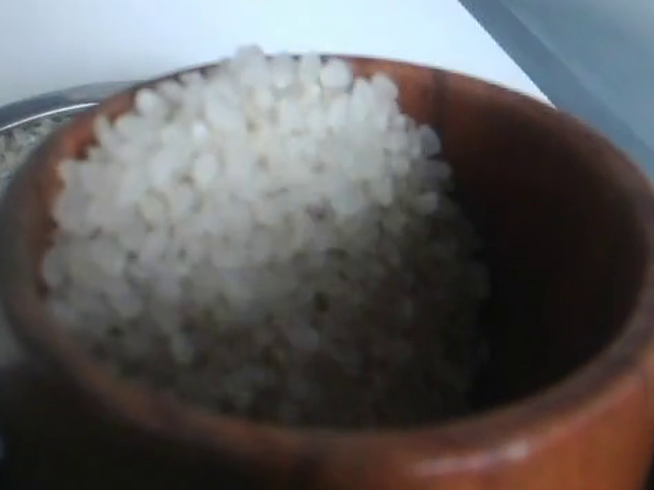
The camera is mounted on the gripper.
nearer item, the spot at (207, 442) vs the spot at (124, 13) = The spot at (207, 442)
line length the spot at (563, 75) to the wooden cup near (530, 435) = 35.5 cm
lens-to-spot at (595, 149) distance = 9.0 cm
